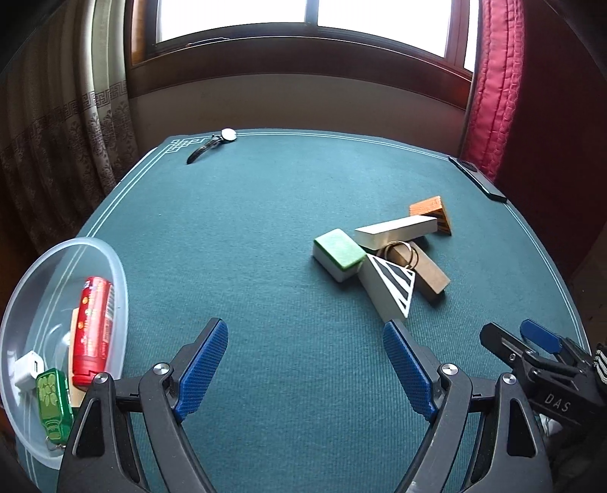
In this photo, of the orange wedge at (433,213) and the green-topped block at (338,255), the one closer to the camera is the green-topped block.
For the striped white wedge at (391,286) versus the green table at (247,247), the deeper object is the green table.
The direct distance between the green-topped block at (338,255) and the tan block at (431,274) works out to 9 centimeters.
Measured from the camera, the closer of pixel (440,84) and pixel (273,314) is pixel (273,314).
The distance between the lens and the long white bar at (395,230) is 20 centimeters.
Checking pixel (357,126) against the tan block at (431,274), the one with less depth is the tan block at (431,274).
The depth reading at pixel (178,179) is 29 centimeters.
